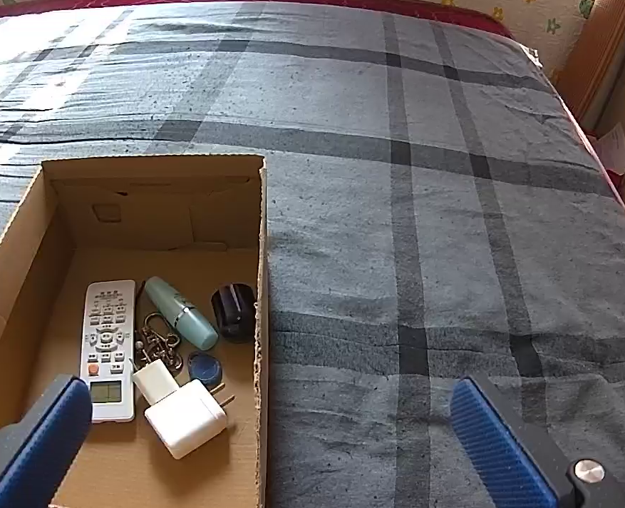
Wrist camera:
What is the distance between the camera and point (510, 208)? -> 517 millimeters, roughly.
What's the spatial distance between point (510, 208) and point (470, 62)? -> About 437 millimeters apart.
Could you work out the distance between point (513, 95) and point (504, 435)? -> ~789 millimeters
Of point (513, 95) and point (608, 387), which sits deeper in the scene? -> point (513, 95)
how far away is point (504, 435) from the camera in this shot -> The depth is 87 millimeters.
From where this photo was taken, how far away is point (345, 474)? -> It's about 299 millimeters away.
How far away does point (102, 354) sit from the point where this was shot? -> That's 324 millimeters.
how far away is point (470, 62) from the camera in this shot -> I'd say 795 millimeters.
